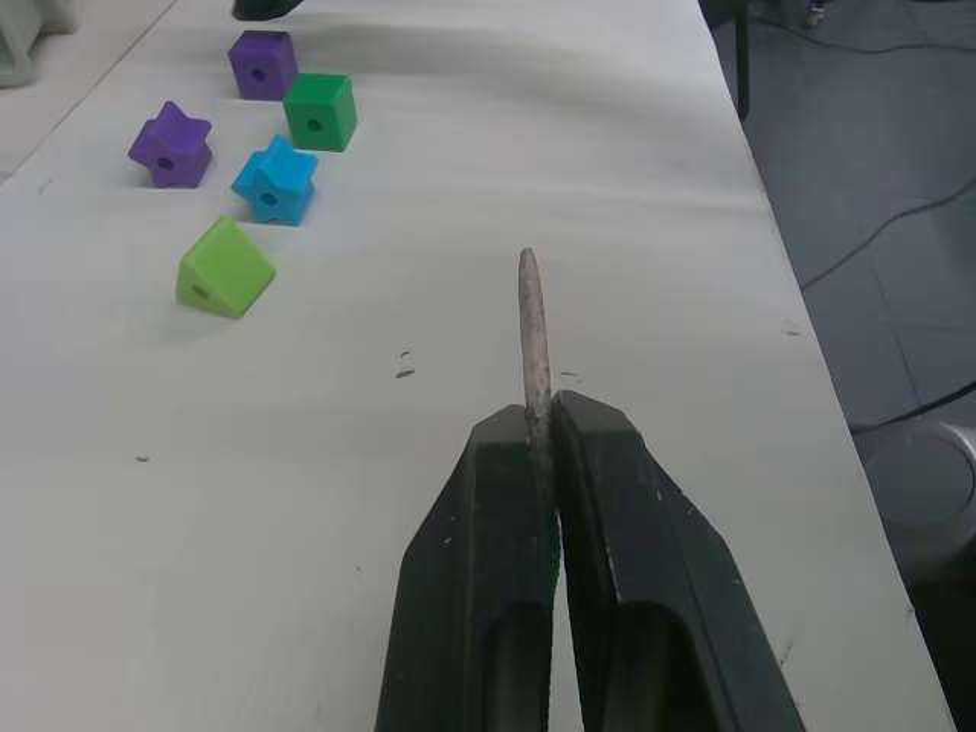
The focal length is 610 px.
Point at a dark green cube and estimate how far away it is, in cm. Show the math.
Location: (321, 107)
Edge pixels: (320, 75), (320, 150)
Size in pixels = 150 − 75 = 75 px
Real size ≈ 3.8 cm
Distance = focal length × real size / size in pixels = 610 × 3.8 / 75 = 30.9 cm
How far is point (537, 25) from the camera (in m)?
0.42
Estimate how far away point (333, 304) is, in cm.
25.5
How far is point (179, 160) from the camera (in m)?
0.29
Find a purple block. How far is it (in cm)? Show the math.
Location: (263, 54)
Edge pixels: (263, 31), (263, 99)
Size in pixels = 99 − 31 = 68 px
Real size ≈ 3.8 cm
Distance = focal length × real size / size in pixels = 610 × 3.8 / 68 = 34.1 cm
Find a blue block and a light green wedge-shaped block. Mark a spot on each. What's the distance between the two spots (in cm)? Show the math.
Blue block: pixel (276, 183), depth ≈ 26.9 cm
Light green wedge-shaped block: pixel (224, 270), depth ≈ 24.4 cm
Difference in the image plane ≈ 4.5 cm
Depth difference = 26.9 − 24.4 = 2.5 cm
Total distance = √(difference in the image plane² + depth difference²) = √(4.5² + 2.5²) = 5.1 cm
